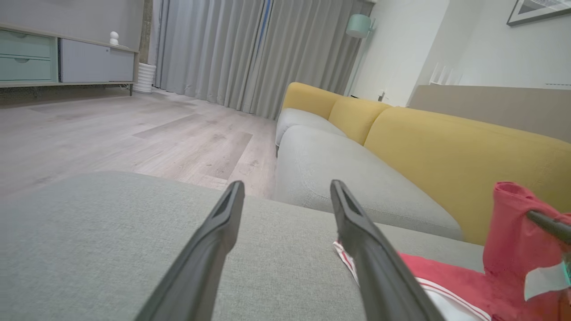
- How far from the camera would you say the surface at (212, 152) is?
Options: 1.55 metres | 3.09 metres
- 1.55 metres
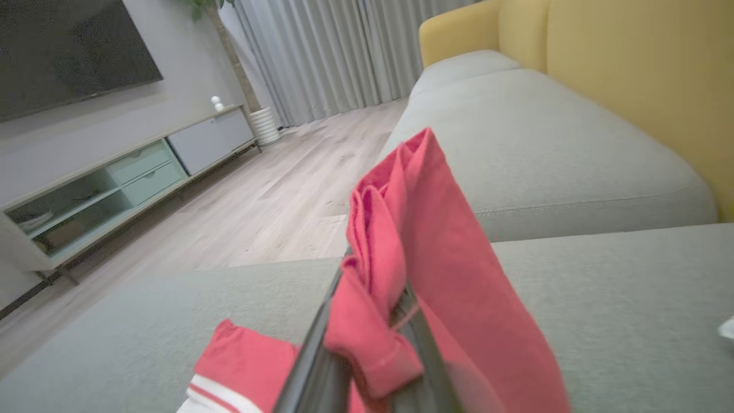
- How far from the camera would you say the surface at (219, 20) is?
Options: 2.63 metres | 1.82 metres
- 2.63 metres
